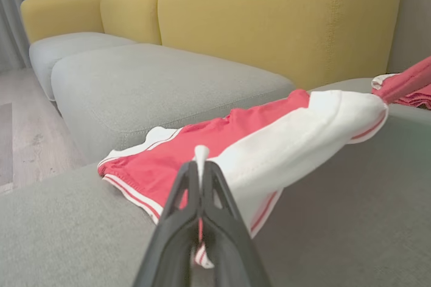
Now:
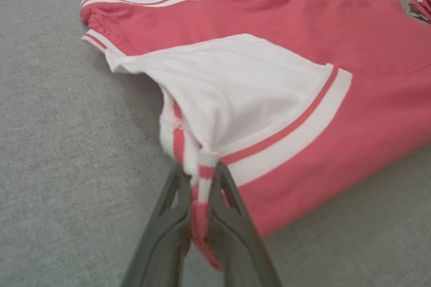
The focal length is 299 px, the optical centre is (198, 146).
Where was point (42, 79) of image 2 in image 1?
[118, 254]
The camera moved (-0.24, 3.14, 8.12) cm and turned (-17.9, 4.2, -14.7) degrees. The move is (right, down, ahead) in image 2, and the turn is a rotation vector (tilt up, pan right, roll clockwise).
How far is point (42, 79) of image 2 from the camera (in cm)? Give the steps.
In image 1: (118, 254)
Lens distortion: small
With the camera's turn undone = (118, 254) rotated by (17.9, -4.2, 14.7) degrees = (86, 133)
Parallax in y = 133 - 79 = 54 px
Pixels from centre = 133 - 146 = -13 px
Depth = (focal length * move down - pixels from centre * move ahead) / parallax = (299 * 3.14 - (-13) * 8.12) / 54 = (938.86 - (-105.56)) / 54 = 1044.42 / 54 = 19.3 cm
